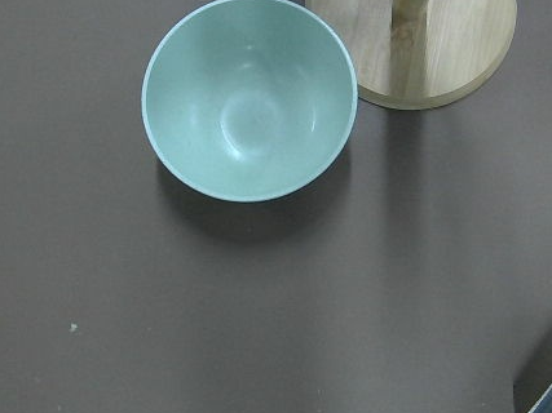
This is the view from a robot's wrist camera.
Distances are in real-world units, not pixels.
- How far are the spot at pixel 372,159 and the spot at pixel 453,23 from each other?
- roughly 11.1 centimeters
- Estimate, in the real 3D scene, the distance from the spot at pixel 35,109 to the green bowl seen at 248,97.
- roughly 15.7 centimeters
